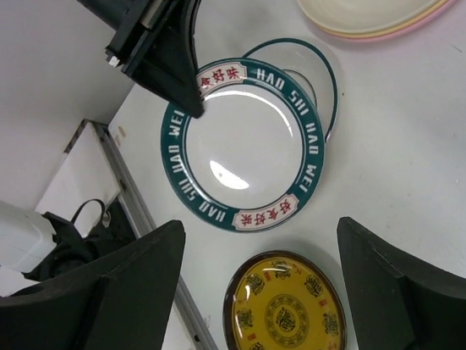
estimated depth of the mustard patterned plate near column 284, row 324 (mm) = 358
the teal-rimmed plate near column 243, row 164 width (real) (mm) = 173
estimated depth of the cream plate near column 352, row 5 (mm) = 365
the mustard patterned plate near column 284, row 324 / the teal-rimmed plate near column 243, row 164 distance (mm) = 176
